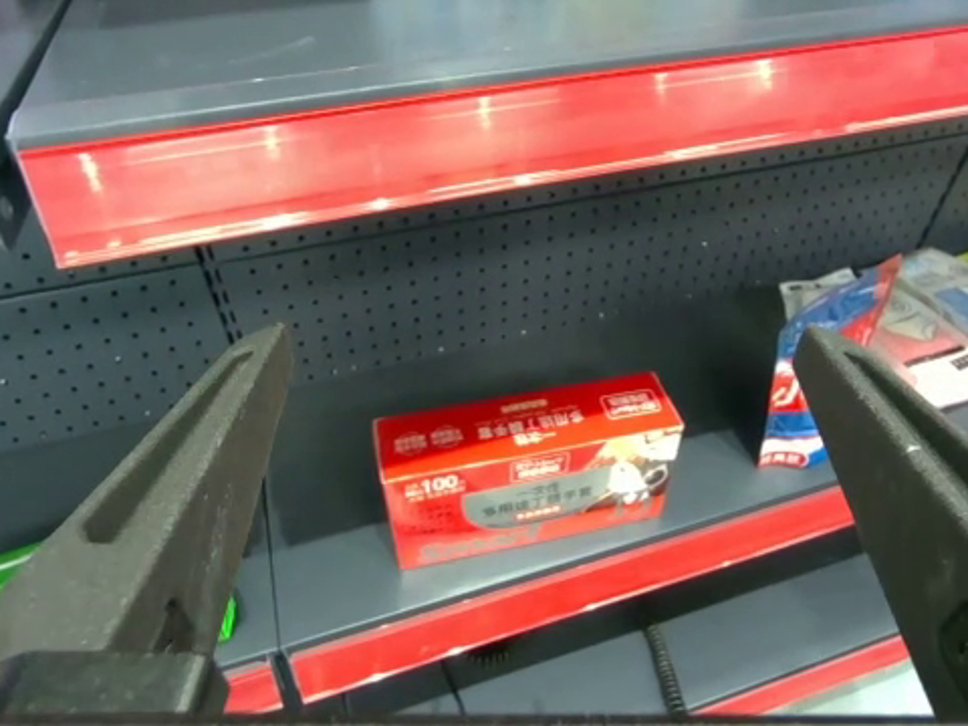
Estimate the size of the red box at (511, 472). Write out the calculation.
Actual size ≈ 23.6 cm
Opposite edges: (385, 495), (677, 444)
Apparent size = √((677 − 385)² + (495 − 444)²) = 296 px
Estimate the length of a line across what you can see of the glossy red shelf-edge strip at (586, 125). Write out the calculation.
Actual size ≈ 3.9 cm
Opposite edges: (580, 76), (593, 174)
Apparent size = √((593 − 580)² + (174 − 76)²) = 99 px
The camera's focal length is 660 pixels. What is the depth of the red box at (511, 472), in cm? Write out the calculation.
Depth = focal length × actual size ÷ apparent size = 660 × 23.6 ÷ 296 = 52.6 cm
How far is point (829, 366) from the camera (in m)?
0.12
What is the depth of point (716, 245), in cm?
79.2
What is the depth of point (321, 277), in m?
0.68
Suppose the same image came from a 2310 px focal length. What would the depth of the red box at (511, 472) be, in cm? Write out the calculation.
Depth = focal length × actual size ÷ apparent size = 2310 × 23.6 ÷ 296 = 184.2 cm
